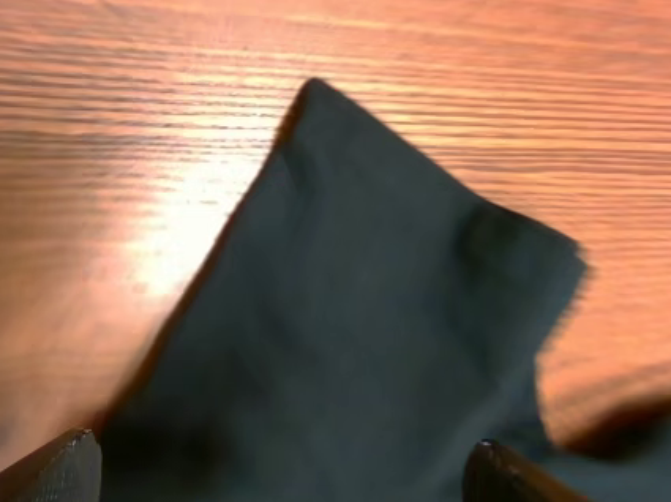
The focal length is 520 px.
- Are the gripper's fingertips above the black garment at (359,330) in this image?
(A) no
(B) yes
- A
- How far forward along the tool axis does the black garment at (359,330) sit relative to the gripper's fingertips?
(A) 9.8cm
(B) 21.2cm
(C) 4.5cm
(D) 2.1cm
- A
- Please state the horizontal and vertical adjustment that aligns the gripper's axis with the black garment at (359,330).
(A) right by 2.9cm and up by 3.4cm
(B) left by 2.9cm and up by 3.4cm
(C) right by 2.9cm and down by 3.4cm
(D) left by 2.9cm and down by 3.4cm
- C
